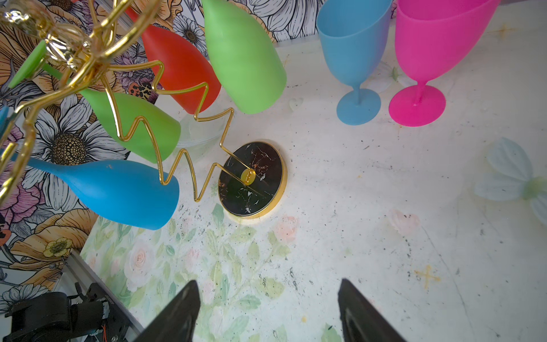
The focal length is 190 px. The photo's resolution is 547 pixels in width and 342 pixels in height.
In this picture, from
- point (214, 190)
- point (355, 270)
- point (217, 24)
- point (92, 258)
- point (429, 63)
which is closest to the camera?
point (217, 24)

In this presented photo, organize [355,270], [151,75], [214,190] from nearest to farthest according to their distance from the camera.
1. [355,270]
2. [214,190]
3. [151,75]

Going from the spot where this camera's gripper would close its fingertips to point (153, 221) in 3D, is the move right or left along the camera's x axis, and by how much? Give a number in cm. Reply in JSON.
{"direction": "left", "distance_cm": 15.4}

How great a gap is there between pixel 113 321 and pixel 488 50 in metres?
0.849

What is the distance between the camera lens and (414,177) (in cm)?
28.3

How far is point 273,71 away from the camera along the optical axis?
0.231 meters

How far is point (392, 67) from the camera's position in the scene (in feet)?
1.165

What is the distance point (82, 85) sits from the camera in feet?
0.498

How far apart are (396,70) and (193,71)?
35.2 cm

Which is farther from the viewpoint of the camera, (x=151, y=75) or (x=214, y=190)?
(x=151, y=75)

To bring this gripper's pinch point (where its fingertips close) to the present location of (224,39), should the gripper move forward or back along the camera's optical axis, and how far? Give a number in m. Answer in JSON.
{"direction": "forward", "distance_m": 0.101}

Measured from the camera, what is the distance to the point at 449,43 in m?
0.184

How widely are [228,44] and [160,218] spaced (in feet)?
0.719

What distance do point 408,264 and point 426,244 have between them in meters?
0.035

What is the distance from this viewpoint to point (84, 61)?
0.157 meters

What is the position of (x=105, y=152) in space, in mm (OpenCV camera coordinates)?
(-570, -93, 672)

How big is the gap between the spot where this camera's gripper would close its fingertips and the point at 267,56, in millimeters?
222

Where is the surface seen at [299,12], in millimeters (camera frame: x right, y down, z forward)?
(77, -383, 464)

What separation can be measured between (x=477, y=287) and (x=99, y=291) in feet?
2.469

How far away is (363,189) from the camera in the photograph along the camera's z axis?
1.009 feet

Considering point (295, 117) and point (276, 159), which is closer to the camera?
point (276, 159)

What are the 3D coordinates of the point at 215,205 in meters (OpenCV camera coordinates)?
(-0.118, 0.052, 0.432)

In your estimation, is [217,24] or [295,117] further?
[295,117]

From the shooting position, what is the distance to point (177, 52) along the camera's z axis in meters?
0.261

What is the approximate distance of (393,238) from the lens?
0.271 meters

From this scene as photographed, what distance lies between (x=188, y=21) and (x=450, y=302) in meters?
0.848

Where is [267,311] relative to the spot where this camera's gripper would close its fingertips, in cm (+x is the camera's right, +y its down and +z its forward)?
(0.0, 14.8, 21.8)
